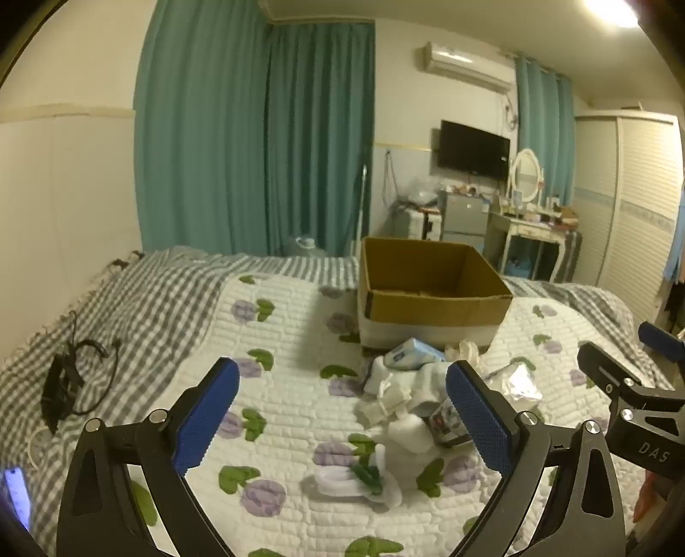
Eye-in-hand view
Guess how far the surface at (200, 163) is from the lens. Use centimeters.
~102.3 centimeters.
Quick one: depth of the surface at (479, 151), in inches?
~71.7 inches.
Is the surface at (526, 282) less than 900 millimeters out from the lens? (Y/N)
Y.
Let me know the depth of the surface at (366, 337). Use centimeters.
~34.2 centimeters.
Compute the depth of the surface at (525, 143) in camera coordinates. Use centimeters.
~174.8 centimeters.
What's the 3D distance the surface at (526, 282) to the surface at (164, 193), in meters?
~1.268 meters.
